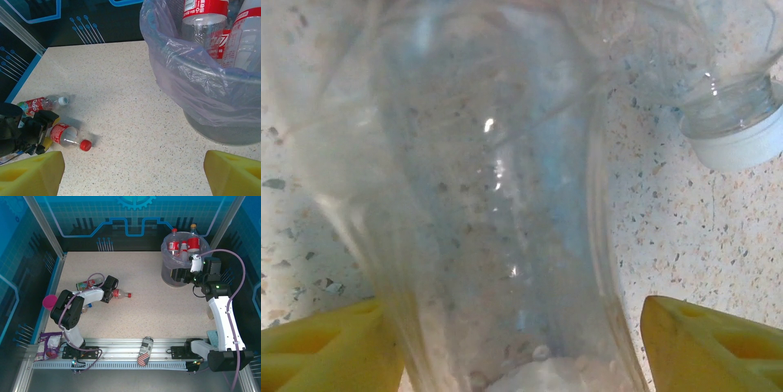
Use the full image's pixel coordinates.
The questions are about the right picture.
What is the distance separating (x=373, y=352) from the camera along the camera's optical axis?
7.2 cm

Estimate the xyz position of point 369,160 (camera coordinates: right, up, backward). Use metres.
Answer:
(-0.043, 0.010, -0.088)

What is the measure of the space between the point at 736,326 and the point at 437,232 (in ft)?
0.268

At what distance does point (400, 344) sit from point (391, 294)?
0.051 ft

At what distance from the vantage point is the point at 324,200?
8.4 centimetres

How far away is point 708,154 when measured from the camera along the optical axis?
113mm

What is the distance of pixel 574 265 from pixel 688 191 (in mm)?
70

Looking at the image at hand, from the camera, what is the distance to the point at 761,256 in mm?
186

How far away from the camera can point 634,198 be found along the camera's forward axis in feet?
0.442

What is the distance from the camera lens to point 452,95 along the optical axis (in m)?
0.096

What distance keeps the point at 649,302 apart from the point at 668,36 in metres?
0.110

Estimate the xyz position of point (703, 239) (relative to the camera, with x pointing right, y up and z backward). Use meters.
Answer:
(0.092, -0.022, -0.159)

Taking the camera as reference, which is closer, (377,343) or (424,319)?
(377,343)

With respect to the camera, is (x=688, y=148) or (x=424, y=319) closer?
(x=424, y=319)

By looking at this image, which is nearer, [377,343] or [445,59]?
[377,343]

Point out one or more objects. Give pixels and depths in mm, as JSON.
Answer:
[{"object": "white cap", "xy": [742, 139], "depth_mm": 104}]

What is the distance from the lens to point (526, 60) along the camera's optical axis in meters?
0.106

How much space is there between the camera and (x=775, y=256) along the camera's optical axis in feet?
0.632
